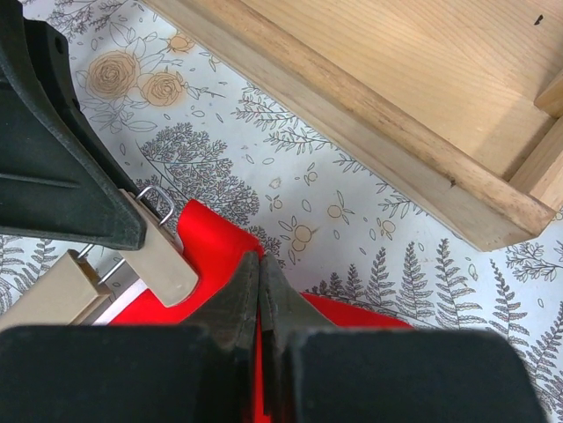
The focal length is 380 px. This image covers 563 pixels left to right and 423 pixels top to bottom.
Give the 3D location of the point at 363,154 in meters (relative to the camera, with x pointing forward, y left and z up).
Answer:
(0.232, -0.049, 0.034)

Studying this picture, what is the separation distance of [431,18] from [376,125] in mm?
123

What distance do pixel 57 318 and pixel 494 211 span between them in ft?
0.68

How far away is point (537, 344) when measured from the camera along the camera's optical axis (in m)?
0.22

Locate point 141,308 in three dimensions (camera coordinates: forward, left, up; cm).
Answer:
(16.6, 6.2, -4.3)

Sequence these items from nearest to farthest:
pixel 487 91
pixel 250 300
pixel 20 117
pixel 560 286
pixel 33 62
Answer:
pixel 250 300
pixel 20 117
pixel 33 62
pixel 560 286
pixel 487 91

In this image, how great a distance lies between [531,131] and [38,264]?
1.060ft

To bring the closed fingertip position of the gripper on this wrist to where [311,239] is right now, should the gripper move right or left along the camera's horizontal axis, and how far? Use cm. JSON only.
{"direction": "right", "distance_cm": 2.7}

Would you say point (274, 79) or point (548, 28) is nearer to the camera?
point (274, 79)

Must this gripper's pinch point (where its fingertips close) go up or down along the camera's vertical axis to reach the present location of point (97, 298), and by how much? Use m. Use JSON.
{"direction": "down", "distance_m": 0.020}

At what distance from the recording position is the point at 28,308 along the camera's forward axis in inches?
6.59

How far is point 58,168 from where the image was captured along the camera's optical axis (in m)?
0.16

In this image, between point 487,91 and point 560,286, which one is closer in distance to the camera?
point 560,286

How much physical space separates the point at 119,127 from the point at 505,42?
10.43 inches

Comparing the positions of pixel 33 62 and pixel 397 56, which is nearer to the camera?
pixel 33 62

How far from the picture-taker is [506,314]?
0.22 meters

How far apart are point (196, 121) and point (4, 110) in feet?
0.40

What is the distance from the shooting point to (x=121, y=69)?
0.27 meters

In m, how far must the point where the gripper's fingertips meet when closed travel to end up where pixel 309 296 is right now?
0.07

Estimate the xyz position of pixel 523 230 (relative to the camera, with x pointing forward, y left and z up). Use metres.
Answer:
(0.181, -0.112, -0.009)

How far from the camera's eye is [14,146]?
15.4 cm

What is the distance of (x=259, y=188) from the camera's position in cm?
24.5

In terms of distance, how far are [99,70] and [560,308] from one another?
0.33 metres

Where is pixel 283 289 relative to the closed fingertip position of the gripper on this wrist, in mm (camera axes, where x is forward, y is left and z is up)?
(-46, -9, -2)

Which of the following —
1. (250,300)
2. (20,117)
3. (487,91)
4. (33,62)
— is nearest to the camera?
(250,300)

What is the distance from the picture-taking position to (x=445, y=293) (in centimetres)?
22.6

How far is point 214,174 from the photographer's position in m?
0.25
